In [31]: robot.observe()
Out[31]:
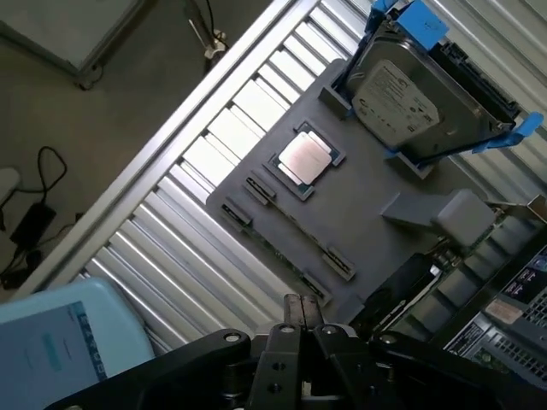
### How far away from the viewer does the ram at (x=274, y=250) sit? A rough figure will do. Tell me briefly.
Around 35 cm.

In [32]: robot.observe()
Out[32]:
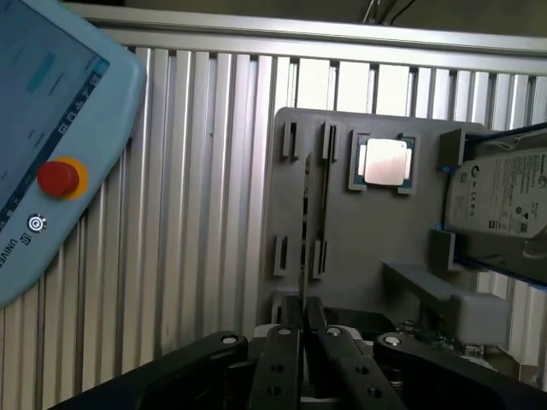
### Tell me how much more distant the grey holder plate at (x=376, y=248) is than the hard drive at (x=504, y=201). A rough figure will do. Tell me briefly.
The grey holder plate at (x=376, y=248) is farther by 8 cm.

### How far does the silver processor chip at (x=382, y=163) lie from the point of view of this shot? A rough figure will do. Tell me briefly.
I'd estimate 31 cm.

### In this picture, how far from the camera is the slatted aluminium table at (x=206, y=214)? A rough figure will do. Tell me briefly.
The depth is 34 cm.

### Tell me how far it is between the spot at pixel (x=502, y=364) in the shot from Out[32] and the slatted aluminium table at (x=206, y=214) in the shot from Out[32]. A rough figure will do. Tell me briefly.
Straight line: 27 cm.

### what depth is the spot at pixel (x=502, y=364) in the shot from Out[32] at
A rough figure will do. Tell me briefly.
Somewhere near 23 cm.

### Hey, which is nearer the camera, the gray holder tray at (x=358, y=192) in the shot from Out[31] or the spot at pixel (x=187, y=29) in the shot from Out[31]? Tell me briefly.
the gray holder tray at (x=358, y=192) in the shot from Out[31]

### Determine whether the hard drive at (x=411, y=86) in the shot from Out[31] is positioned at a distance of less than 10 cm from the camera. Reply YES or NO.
NO

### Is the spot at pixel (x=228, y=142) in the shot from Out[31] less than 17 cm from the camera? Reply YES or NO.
NO

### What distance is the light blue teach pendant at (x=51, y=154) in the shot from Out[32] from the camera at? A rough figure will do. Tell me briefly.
Approximately 29 cm.

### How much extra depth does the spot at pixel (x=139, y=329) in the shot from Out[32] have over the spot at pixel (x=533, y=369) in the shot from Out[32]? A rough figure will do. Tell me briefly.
Something like 12 cm.

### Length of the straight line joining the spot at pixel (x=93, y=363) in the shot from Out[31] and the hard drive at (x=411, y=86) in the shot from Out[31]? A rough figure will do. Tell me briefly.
37 cm or so.

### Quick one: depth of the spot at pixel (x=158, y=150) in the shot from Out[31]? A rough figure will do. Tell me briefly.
Looks like 36 cm.

